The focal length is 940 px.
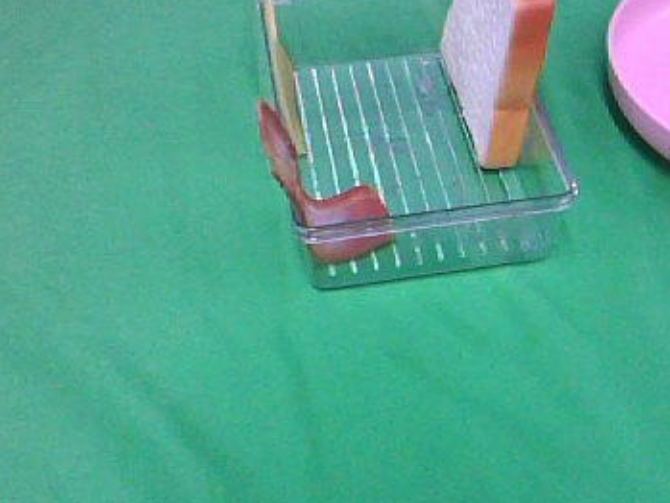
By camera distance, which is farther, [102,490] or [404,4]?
[404,4]

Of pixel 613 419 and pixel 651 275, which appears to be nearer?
pixel 613 419

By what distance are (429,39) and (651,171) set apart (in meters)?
0.163

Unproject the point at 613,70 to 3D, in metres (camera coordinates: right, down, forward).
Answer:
(0.154, -0.100, 0.522)

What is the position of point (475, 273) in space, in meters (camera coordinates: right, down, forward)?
(0.070, 0.011, 0.469)

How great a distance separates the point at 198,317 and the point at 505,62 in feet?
0.634

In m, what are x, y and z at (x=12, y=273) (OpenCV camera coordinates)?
(-0.160, 0.011, 0.481)

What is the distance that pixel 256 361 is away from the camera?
0.439m

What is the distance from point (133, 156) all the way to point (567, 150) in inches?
9.51

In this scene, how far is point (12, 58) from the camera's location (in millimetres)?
595

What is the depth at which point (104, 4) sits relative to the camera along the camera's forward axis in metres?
0.630

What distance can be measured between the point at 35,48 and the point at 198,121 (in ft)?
0.421

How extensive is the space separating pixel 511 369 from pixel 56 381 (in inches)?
8.17

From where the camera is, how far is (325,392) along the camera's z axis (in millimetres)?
427

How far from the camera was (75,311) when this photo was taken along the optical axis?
46.4cm

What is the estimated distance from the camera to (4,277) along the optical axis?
0.480 meters

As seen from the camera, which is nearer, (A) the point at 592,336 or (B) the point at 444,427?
(B) the point at 444,427

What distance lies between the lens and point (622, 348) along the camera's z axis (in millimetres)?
436

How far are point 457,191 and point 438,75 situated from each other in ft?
0.319

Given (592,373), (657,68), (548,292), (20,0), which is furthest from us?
(20,0)

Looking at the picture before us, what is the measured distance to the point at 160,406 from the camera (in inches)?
16.78

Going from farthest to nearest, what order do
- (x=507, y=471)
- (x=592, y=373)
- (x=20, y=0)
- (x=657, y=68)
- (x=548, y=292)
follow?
(x=20, y=0)
(x=657, y=68)
(x=548, y=292)
(x=592, y=373)
(x=507, y=471)

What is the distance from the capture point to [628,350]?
43.5 cm
